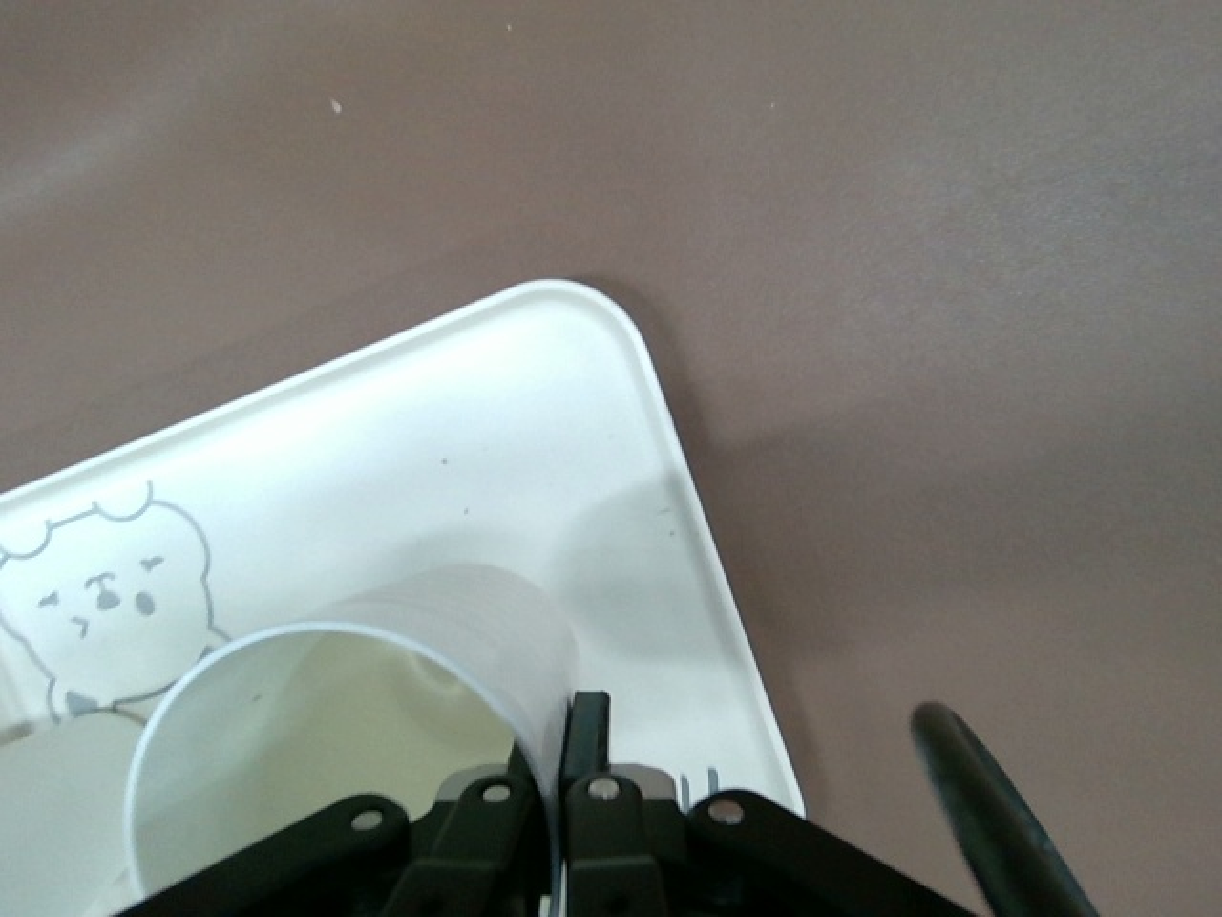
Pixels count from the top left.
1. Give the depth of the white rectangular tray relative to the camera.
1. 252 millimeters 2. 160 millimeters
1
